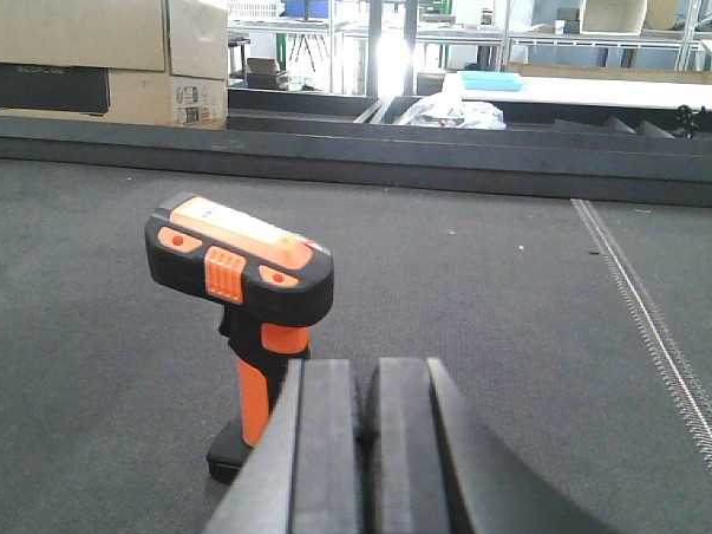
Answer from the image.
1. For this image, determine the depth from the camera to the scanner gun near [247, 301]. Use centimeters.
approximately 31.8 centimetres
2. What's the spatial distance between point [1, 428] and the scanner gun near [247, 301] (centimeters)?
approximately 24.8 centimetres
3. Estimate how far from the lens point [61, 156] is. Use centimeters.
approximately 103.2 centimetres
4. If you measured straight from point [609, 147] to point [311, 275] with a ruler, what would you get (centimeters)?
approximately 95.6 centimetres
